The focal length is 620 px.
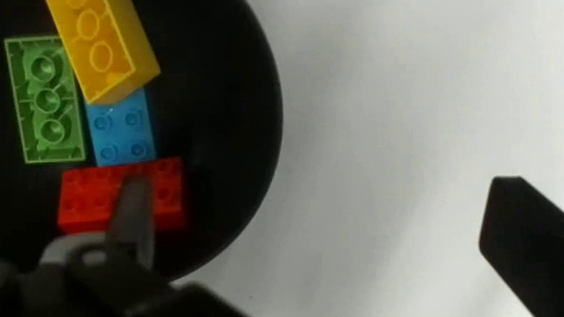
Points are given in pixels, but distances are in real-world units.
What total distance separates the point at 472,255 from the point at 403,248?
38mm

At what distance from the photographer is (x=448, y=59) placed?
0.323 m

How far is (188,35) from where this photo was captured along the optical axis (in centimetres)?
30.5

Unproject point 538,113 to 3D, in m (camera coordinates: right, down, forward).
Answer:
(0.128, -0.023, 0.333)

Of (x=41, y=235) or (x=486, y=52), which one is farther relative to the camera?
(x=486, y=52)

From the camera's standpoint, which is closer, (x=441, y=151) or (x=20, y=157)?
(x=20, y=157)

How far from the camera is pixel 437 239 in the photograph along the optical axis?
13.93 inches

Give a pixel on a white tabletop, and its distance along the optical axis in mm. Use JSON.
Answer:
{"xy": [386, 67], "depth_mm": 323}

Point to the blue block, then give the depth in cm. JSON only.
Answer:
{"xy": [120, 132], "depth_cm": 30.3}

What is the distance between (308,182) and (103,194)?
11.4 cm

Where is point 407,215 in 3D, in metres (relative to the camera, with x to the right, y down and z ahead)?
(0.067, 0.031, 0.349)

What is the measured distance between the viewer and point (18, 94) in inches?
11.46

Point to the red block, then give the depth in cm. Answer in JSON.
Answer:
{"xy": [85, 196], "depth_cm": 28.1}

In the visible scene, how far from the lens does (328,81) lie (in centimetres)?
32.4

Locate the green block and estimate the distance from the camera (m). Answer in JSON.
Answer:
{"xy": [46, 99], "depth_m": 0.299}

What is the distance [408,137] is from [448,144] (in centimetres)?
2.1

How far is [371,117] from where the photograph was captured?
33.1 centimetres

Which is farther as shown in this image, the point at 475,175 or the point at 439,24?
the point at 475,175

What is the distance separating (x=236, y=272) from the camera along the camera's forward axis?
0.357 metres

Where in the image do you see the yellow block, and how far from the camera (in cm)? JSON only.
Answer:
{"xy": [104, 26], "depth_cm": 25.9}

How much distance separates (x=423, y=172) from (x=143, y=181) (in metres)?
0.224

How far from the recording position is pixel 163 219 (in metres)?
0.291
